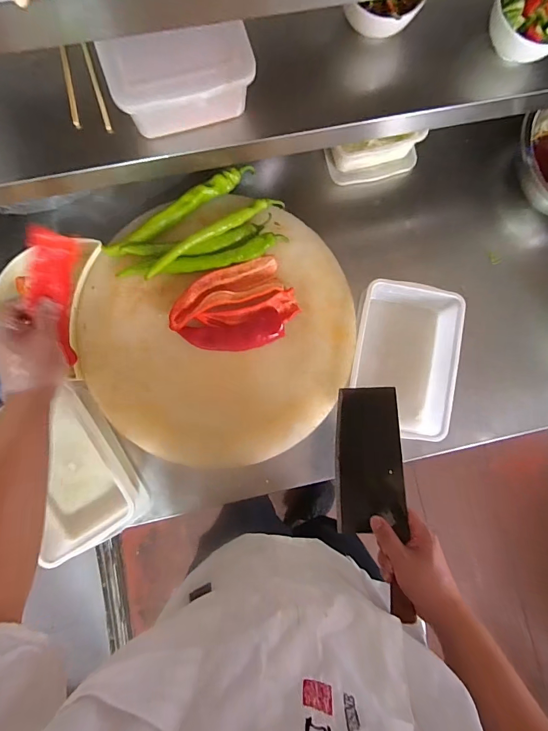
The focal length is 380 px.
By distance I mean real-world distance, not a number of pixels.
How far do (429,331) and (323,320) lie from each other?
222mm

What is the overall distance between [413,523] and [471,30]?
70.9 centimetres

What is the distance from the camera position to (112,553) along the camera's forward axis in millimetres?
1460

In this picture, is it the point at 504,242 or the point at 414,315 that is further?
the point at 504,242

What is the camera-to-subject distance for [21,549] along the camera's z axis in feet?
1.371

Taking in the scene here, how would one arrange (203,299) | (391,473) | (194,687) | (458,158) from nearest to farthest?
(194,687)
(391,473)
(203,299)
(458,158)

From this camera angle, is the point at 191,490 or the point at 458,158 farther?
the point at 458,158

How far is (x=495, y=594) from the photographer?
157.1cm

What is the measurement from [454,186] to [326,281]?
1.388 ft

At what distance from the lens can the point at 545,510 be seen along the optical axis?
5.303ft

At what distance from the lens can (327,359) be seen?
66.6 centimetres

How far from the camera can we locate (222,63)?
1.494 feet

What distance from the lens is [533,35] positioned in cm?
50.1

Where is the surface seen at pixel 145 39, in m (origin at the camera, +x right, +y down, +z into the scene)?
(-0.149, -0.379, 0.446)

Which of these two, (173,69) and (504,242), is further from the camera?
(504,242)

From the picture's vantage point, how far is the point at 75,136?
1.834ft

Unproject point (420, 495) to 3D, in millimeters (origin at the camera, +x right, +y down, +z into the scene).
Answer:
(661, 584, 1728)

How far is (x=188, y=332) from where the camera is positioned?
2.163ft

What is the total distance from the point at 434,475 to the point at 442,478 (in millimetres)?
31

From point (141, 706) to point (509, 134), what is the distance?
1.023 metres

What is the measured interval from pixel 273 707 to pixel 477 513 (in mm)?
1660

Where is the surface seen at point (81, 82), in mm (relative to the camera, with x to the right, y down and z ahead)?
(-268, -392, 534)

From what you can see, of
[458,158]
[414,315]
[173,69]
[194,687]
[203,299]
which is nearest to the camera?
[194,687]
